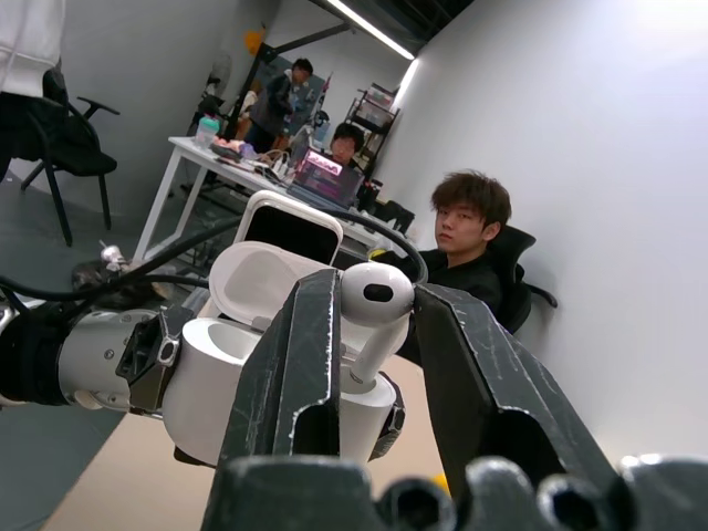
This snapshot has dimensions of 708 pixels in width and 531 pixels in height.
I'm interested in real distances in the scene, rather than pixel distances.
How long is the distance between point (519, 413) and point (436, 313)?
0.028 metres

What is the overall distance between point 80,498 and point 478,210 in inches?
43.94

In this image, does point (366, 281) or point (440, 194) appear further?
point (440, 194)

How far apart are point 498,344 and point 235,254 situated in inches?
4.82

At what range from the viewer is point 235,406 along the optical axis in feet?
0.203

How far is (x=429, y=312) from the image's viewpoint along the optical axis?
0.090 metres

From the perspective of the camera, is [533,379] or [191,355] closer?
[533,379]

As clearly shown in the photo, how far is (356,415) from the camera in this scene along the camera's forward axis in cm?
12.5

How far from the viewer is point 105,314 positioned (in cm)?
27.1

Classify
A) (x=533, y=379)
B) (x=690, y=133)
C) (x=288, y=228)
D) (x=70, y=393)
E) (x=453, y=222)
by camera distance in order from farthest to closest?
(x=453, y=222) → (x=690, y=133) → (x=70, y=393) → (x=288, y=228) → (x=533, y=379)

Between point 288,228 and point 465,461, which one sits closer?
point 465,461

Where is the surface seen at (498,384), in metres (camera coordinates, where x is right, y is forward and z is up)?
(0.022, 0.063, -0.017)

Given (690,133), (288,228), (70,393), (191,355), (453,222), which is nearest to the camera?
(191,355)

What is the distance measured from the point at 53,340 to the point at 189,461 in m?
0.158

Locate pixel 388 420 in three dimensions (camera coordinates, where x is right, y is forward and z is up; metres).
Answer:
(0.013, 0.137, -0.049)

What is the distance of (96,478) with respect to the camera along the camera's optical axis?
12.28 inches

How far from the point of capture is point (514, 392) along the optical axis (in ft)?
0.204

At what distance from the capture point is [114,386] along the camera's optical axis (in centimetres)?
24.8

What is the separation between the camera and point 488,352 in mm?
68

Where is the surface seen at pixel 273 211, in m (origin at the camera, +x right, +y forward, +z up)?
(-0.032, 0.189, 0.023)

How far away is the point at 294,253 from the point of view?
0.189m

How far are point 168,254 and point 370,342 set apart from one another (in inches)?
7.11

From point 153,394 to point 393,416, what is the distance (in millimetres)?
82
